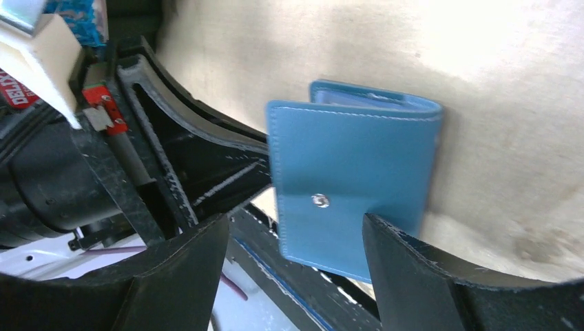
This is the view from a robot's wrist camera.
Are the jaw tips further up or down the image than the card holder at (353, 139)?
down
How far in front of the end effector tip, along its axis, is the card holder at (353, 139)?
approx. 0.016 m
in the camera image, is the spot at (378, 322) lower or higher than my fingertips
lower
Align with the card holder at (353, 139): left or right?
right
